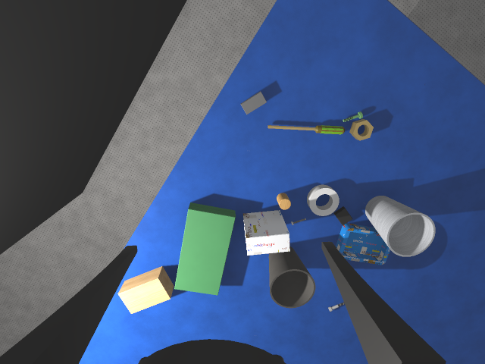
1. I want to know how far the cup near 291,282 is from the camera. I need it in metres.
0.583 metres
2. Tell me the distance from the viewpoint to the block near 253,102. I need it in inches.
20.0 inches
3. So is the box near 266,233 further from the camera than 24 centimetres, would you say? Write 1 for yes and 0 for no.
1
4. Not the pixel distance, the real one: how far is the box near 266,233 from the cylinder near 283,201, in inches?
3.0 inches
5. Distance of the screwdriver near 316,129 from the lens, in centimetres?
53.0 centimetres
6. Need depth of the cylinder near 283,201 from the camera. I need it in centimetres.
54.6 centimetres
